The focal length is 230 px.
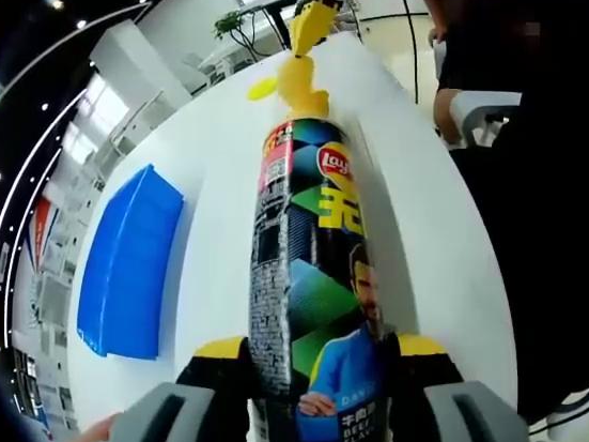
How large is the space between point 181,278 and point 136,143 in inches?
117.85

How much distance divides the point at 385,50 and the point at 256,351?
2.847 metres

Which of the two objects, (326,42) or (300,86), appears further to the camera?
(326,42)

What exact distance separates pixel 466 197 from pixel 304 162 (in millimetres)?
123

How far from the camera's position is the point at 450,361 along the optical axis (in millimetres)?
60

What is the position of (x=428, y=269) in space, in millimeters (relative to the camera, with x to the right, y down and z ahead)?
(85, 31, 124)

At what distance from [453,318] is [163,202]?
1.040ft

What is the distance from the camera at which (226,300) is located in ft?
0.597

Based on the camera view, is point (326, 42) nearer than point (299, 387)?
No

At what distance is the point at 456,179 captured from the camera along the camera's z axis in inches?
5.57

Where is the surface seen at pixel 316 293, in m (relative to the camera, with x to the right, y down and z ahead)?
(0.008, 0.027, 0.082)

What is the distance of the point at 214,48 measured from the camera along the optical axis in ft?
6.030

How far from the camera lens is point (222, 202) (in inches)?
9.77

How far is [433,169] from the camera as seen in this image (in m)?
0.155

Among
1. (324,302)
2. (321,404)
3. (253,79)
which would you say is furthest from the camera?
(253,79)

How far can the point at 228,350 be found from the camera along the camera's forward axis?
0.084m

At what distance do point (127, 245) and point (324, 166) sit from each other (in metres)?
0.216

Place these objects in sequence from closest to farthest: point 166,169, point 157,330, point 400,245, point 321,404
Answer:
point 321,404 < point 400,245 < point 157,330 < point 166,169

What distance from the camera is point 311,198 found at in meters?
0.108

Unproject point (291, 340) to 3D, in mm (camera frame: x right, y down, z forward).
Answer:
(-2, 43, 74)

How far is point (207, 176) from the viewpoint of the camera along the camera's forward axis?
296 mm

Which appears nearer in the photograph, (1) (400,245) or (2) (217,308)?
(1) (400,245)

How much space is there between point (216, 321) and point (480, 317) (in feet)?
0.659
